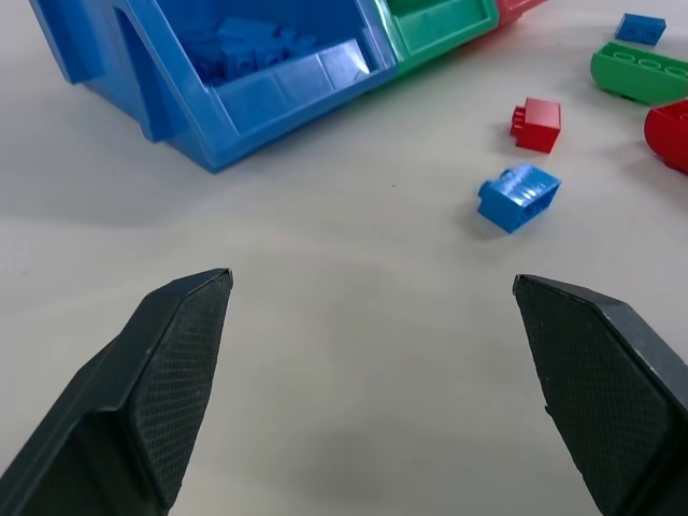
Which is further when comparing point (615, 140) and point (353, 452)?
point (615, 140)

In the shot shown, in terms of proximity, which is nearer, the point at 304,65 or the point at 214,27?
the point at 304,65

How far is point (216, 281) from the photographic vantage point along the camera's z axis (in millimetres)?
92

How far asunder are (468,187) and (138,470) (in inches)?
7.24

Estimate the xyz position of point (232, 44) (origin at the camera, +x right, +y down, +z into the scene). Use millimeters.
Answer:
(-62, -121, 234)

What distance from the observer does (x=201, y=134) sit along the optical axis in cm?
17.6

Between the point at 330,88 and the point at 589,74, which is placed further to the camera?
the point at 589,74

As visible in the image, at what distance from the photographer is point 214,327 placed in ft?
0.293

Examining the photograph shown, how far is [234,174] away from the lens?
0.692 feet

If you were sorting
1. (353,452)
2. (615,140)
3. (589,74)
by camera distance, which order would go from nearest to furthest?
(353,452), (615,140), (589,74)

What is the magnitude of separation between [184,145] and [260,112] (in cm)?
5.3

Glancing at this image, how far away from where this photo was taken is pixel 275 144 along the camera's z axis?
230mm

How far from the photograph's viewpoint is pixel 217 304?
9.2cm

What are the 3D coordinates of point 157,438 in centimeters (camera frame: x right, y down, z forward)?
(-2.8, 2.7, 6.3)

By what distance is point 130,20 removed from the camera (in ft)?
0.568

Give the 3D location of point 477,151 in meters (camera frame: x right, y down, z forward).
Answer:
(0.074, -0.060, 0.229)

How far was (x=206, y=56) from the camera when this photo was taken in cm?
24.3

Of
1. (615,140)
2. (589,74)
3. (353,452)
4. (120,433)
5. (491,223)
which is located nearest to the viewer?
(120,433)

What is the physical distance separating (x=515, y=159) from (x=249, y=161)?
14.1 centimetres

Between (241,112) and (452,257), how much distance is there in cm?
10.9

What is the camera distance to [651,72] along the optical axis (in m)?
0.257

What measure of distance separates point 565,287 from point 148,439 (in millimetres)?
81

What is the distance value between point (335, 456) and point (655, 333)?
0.259 feet
